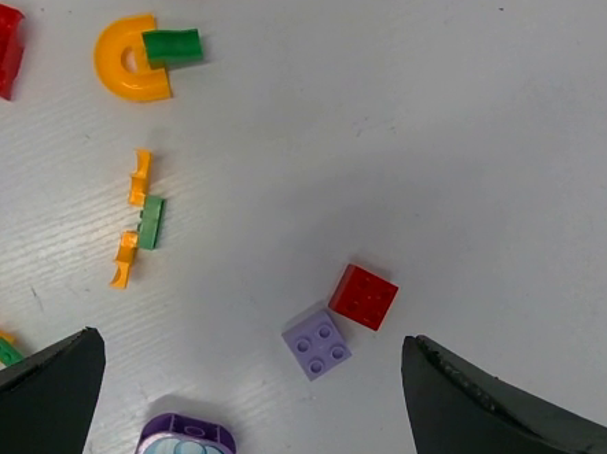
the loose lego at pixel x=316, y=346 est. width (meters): 0.031
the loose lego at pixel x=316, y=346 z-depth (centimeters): 33.5
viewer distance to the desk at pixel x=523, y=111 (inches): 13.8
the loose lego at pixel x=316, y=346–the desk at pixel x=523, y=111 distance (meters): 0.206
